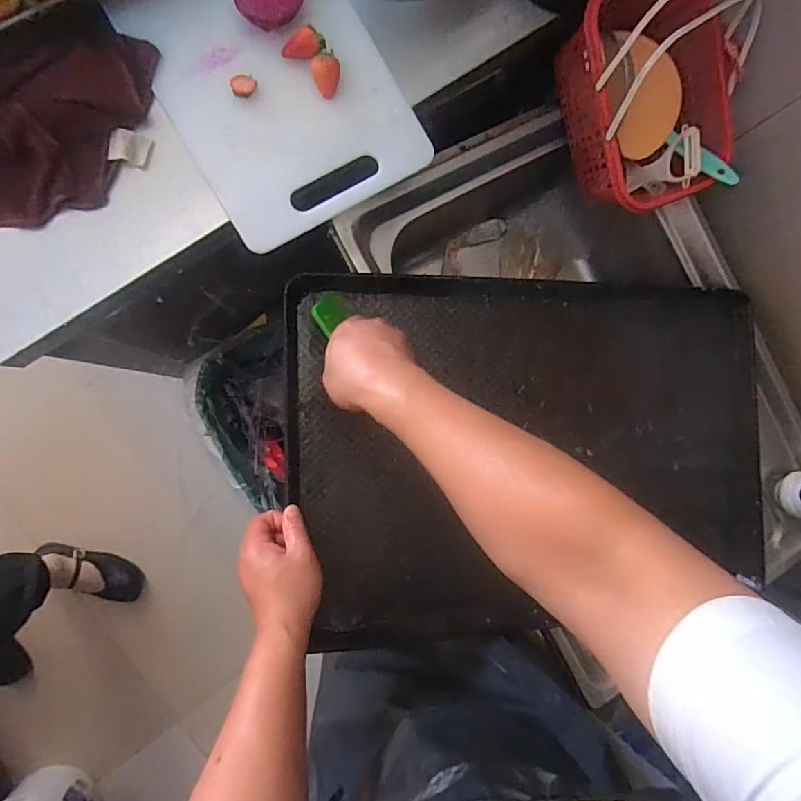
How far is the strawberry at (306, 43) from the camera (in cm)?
48.2
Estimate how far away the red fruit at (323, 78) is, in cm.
48.7
